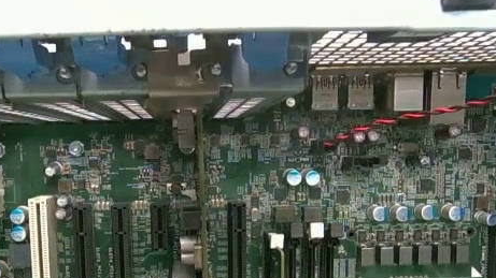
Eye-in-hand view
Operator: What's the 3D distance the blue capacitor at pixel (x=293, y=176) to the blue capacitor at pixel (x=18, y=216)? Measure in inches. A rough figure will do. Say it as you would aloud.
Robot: Six inches.
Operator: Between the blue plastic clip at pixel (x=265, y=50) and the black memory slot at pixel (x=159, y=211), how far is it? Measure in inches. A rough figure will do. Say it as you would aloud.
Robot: Five inches.
